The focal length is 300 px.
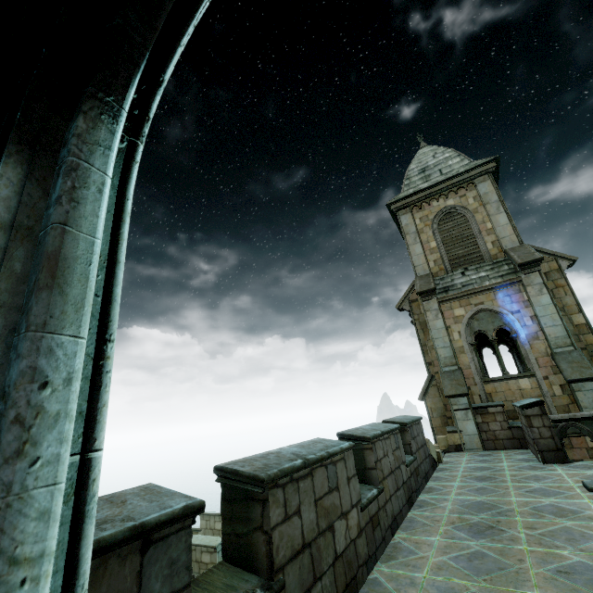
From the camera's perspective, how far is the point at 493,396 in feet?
40.8

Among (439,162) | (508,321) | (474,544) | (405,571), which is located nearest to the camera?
(405,571)

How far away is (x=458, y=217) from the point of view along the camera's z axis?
52.2 feet

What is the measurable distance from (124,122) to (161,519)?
7.59 feet

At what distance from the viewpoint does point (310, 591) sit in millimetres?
2980

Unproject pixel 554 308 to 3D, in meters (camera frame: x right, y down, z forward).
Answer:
(10.55, 0.47, 12.12)

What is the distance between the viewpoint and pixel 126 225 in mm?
1258

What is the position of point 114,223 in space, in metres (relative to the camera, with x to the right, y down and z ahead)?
(-0.75, -0.30, 1.22)

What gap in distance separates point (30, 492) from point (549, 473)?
10.8 meters

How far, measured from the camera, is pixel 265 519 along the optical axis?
2793mm

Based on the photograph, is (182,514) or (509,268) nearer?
(182,514)

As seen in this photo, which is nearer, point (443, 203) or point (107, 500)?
point (107, 500)

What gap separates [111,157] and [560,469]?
37.9 ft

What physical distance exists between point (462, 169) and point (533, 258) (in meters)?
6.74

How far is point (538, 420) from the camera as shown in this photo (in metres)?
8.91

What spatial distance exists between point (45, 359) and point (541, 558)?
19.8ft

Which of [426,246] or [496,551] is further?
[426,246]

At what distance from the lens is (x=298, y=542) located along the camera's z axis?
3031mm

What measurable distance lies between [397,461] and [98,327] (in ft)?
23.3

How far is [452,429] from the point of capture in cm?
1252

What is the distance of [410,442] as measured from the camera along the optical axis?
314 inches

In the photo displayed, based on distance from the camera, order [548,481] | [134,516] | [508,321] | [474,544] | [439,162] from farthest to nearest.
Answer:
[439,162], [508,321], [548,481], [474,544], [134,516]

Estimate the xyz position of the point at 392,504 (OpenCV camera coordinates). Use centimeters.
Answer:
(179, 389, 555)
